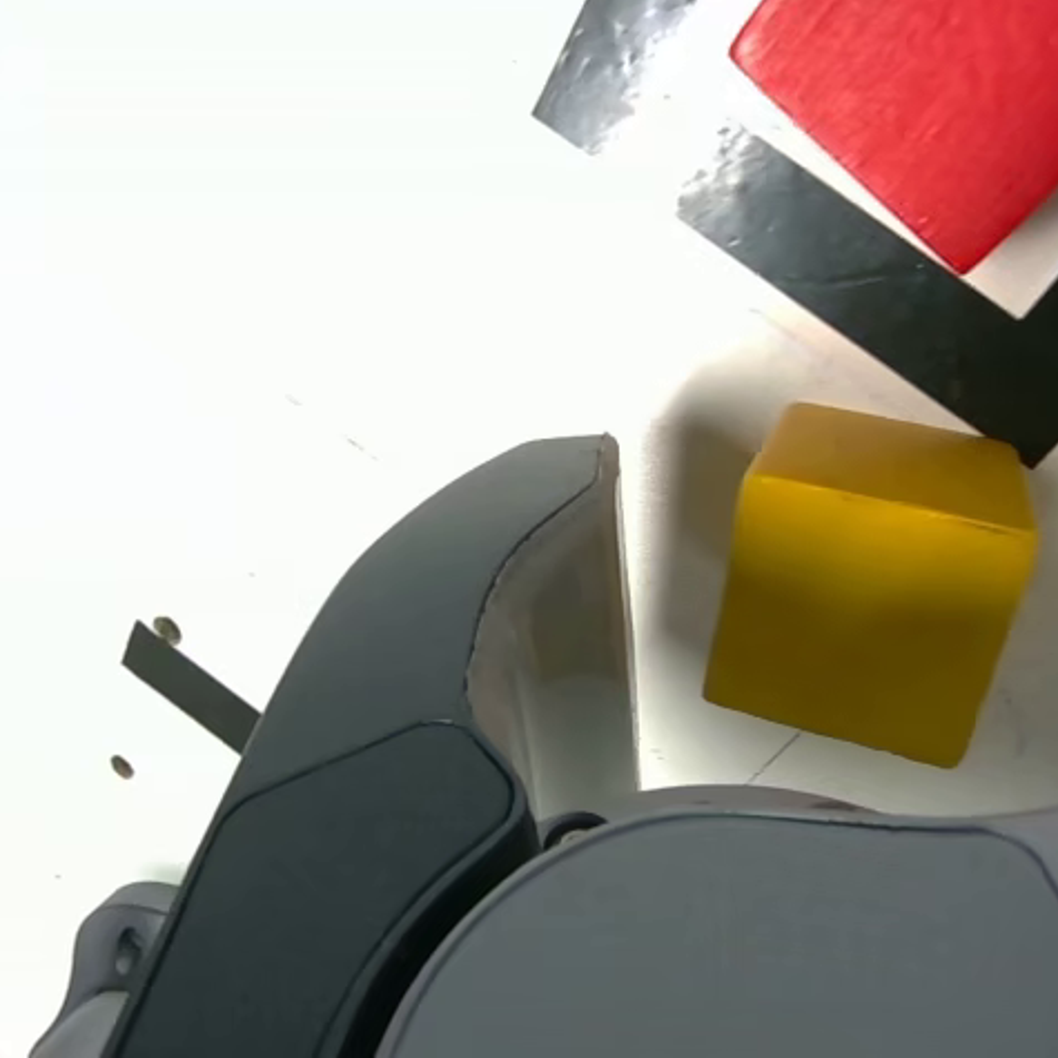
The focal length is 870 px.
**If the matte yellow cube near (x=885, y=533) and the narrow black strip near (x=152, y=658) were towed in a line straight toward the camera, would the matte yellow cube near (x=885, y=533) be in front?
1) no 2) yes**
2

**Suppose a toy car drives from the matte yellow cube near (x=885, y=533) straight to the photo's left side. Does it have to cross the middle of the photo?
1) no 2) yes**
2

**If this photo were rotated 180 degrees, which side of the matte yellow cube near (x=885, y=533) would the narrow black strip near (x=152, y=658) be on: right or left?
1) left 2) right**
2

**If the narrow black strip near (x=152, y=658) and the matte yellow cube near (x=885, y=533) swapped places, would the narrow black strip near (x=152, y=658) look bigger to the camera afterward?
1) yes 2) no**
1

